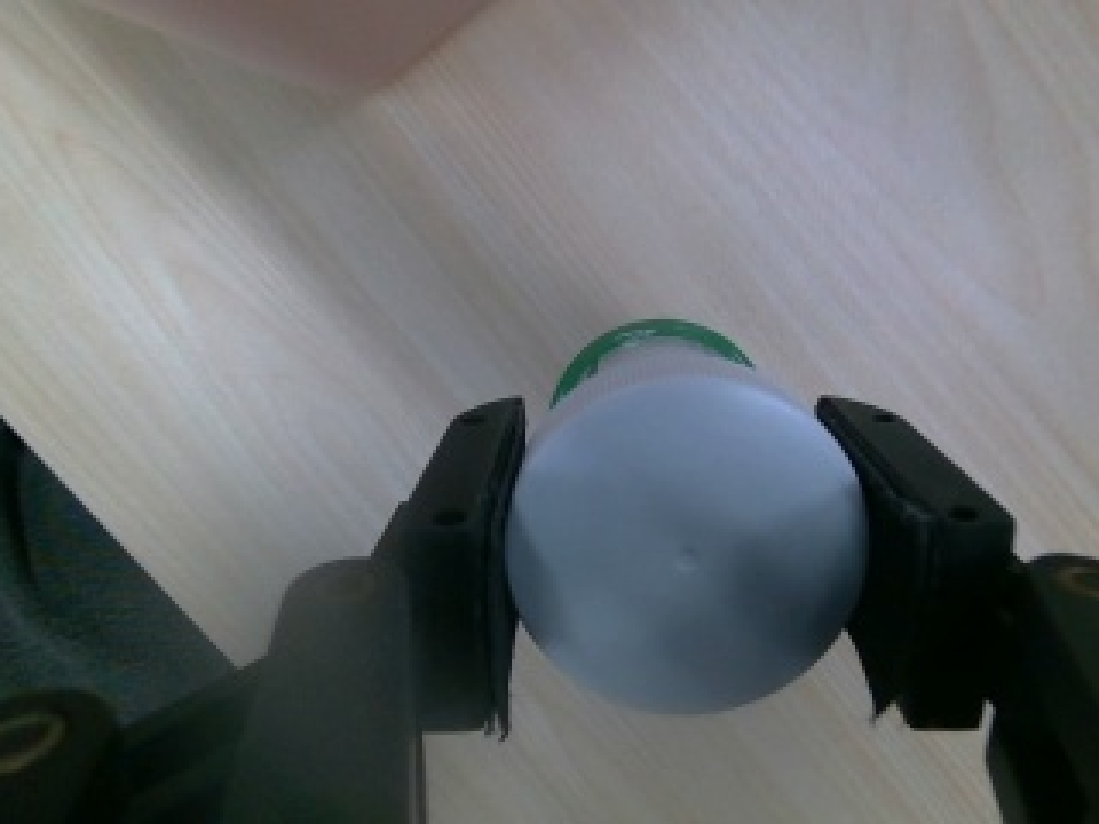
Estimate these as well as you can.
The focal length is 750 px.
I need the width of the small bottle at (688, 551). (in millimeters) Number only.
40
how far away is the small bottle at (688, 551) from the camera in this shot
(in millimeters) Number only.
81
